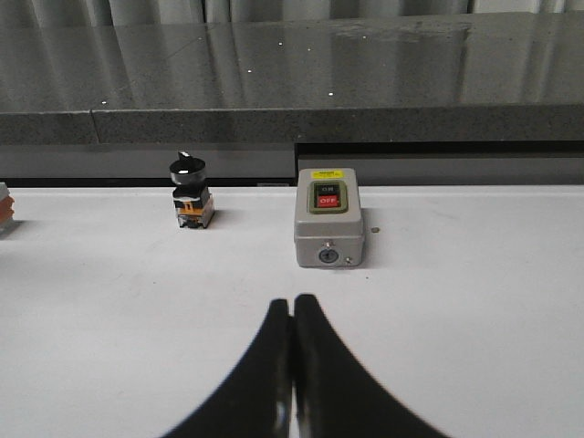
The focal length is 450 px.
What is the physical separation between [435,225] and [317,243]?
138 millimetres

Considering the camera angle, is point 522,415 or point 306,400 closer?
point 306,400

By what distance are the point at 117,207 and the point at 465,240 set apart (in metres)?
0.37

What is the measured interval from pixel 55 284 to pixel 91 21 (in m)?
0.88

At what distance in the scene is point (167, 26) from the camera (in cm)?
99.0

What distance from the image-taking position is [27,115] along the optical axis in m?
0.50

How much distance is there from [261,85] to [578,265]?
1.265ft

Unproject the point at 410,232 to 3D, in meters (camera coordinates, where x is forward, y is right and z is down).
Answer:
(0.438, 0.118, 0.023)

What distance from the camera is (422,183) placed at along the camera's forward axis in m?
0.52

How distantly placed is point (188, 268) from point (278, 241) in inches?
3.51

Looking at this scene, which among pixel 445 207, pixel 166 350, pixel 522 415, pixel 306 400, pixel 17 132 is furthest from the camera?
pixel 17 132

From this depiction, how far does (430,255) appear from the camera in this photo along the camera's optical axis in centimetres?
40.6

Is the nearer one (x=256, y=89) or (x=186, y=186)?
(x=186, y=186)

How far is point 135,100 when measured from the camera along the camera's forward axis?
52.2cm

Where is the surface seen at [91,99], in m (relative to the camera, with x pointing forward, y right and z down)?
(0.533, -0.232, -0.128)

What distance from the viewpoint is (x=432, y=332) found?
327mm

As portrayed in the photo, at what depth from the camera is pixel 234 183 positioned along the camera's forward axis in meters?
0.55

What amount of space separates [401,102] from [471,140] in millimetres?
83

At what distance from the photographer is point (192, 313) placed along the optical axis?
35.6 centimetres

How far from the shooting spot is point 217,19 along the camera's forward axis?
3.385 feet

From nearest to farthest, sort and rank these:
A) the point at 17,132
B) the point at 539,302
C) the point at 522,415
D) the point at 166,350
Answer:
the point at 522,415
the point at 166,350
the point at 539,302
the point at 17,132

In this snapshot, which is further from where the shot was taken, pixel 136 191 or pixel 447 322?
pixel 136 191

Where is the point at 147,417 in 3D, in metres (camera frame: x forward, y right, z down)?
(0.279, -0.087, 0.129)
